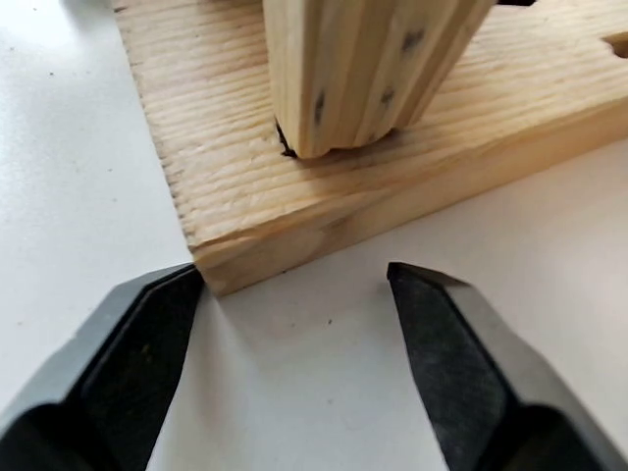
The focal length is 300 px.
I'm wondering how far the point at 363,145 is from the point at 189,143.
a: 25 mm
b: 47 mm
b: 47 mm
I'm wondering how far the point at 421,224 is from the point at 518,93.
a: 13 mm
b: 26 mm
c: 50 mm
c: 50 mm
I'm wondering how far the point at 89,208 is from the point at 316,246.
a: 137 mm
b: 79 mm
b: 79 mm
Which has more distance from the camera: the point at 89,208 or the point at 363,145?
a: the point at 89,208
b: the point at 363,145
a: the point at 89,208
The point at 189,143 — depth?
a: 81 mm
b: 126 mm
a: 81 mm
